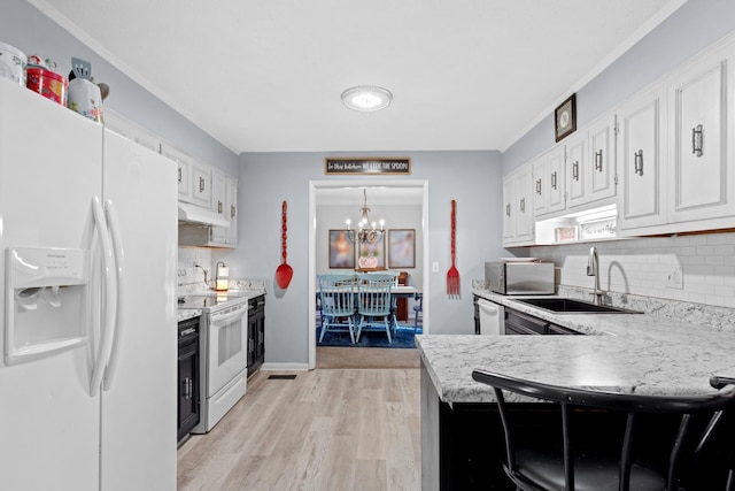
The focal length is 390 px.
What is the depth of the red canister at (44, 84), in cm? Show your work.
Opposite edges: (26, 73), (67, 93)
True size ≈ 14.2 cm
Apparent size = √((67 - 26)² + (93 - 73)²) = 46 px
Depth = focal length · true size / apparent size = 390 · 14.2 / 46 = 120.4 cm
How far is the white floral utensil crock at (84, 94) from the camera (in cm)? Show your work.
Opposite edges: (86, 60), (84, 117)
True size ≈ 20.0 cm
Apparent size = √((86 - 84)² + (117 - 60)²) = 57 px
Depth = focal length · true size / apparent size = 390 · 20.0 / 57 = 136.8 cm
